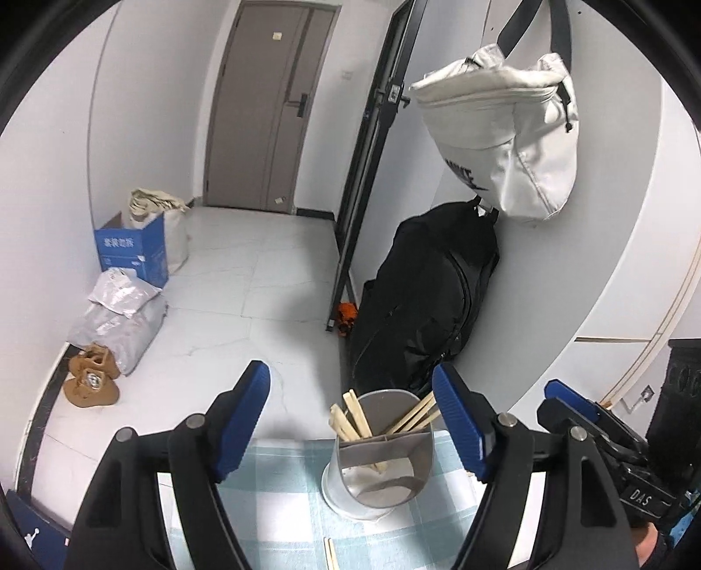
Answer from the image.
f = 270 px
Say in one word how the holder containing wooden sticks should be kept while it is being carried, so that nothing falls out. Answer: Upright
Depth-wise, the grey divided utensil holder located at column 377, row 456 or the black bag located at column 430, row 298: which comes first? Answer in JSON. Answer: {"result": "grey divided utensil holder"}
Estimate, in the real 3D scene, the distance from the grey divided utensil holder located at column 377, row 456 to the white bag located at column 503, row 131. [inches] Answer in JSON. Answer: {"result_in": 15.2}
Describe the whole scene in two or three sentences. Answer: A gripper with blue-padded fingers is above a checked cloth, with a divided holder containing wooden sticks in front of it. Beyond is a white-tiled hallway leading to a closed door, with a blue box, bags and brown footwear along the left wall. A white bag and a black bag hang on the right.
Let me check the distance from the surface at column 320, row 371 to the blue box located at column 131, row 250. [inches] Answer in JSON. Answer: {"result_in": 37.1}
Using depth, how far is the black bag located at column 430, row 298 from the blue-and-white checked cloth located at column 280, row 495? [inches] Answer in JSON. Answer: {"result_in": 14.4}
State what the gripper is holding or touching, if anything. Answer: The gripper's fingers are open and not holding anything.
